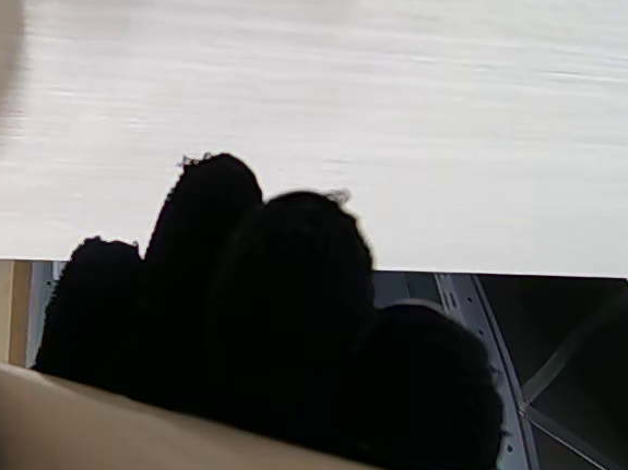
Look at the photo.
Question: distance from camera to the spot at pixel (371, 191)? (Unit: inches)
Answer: 12.1 inches

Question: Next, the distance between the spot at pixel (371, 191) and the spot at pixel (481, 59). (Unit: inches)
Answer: 3.7 inches

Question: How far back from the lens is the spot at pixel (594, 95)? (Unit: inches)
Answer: 10.2 inches

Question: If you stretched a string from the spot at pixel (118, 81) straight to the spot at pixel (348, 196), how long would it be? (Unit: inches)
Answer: 5.4 inches

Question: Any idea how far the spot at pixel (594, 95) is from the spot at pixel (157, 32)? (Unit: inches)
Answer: 6.7 inches

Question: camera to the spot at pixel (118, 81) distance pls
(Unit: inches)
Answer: 8.1 inches

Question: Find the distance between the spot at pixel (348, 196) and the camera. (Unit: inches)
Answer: 12.2 inches

